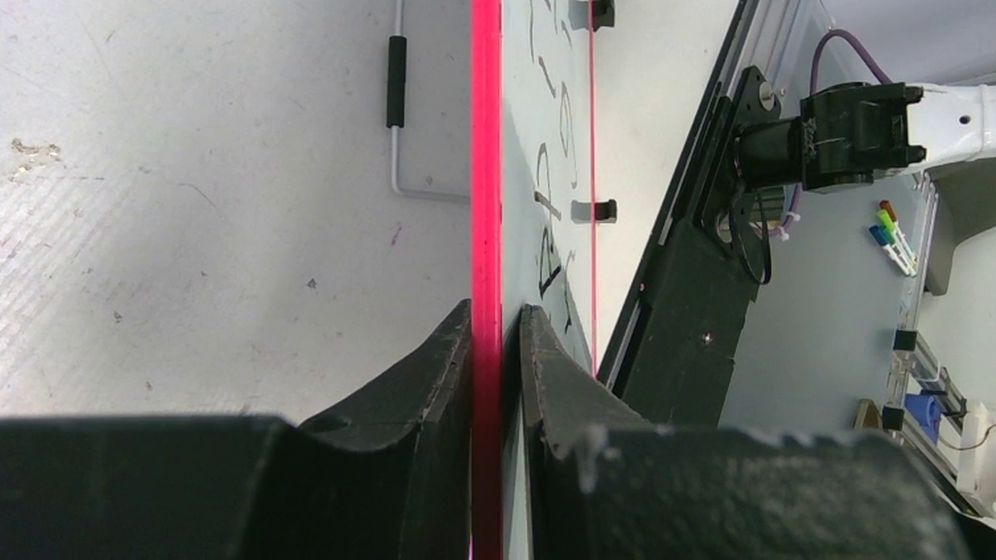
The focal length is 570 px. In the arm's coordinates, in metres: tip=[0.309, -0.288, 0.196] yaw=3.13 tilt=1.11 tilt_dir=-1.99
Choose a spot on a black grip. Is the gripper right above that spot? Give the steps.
Black grip: pixel (396, 50)
Going straight down, the gripper lands at: (285, 303)
Offset right in the picture ≈ 0.055 m
Offset up in the picture ≈ 0.148 m
Picture right, in the arm's axes = (cos(yaw), sin(yaw)) = (cos(3.13), sin(3.13)) = (-1.000, 0.012)
Picture up, in the arm's axes = (-sin(yaw), cos(yaw)) = (-0.012, -1.000)
Move = offset right · picture right + offset up · picture up = 0.055 · (-1.000, 0.012) + 0.148 · (-0.012, -1.000) = (-0.057, -0.147) m
Goal = tip + move = (0.309, -0.288) + (-0.057, -0.147) = (0.252, -0.435) m
Length of the move = √((-0.057)² + (-0.147)²) = 0.158 m
Lined up (within 0.02 m)? 0.158 ≥ 0.02, so no
